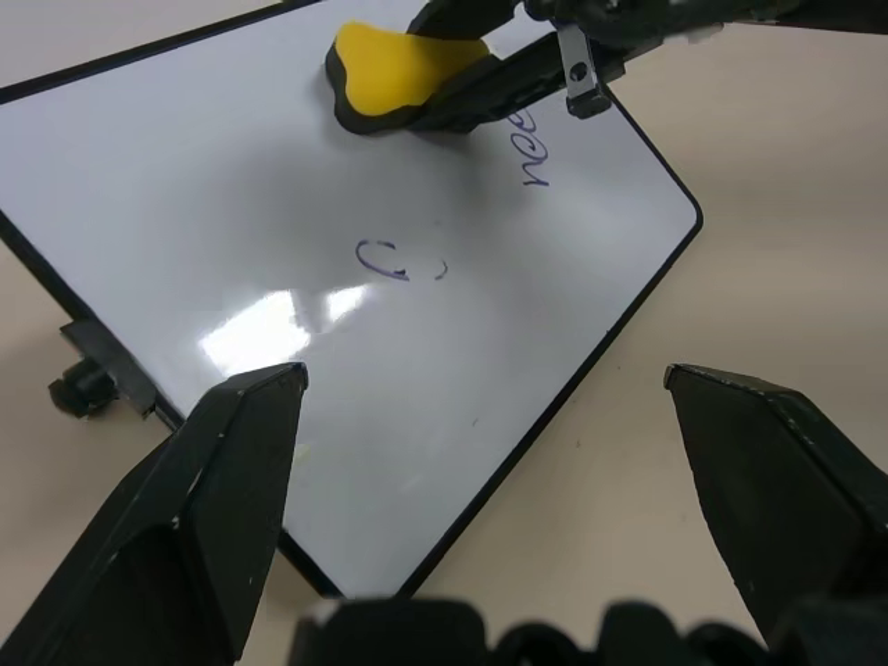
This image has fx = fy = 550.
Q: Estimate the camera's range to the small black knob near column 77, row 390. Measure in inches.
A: 5.6 inches
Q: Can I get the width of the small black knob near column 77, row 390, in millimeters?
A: 15 millimeters
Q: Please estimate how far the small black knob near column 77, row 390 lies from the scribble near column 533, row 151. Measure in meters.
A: 0.209 meters
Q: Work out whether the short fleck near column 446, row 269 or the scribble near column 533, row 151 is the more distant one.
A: the scribble
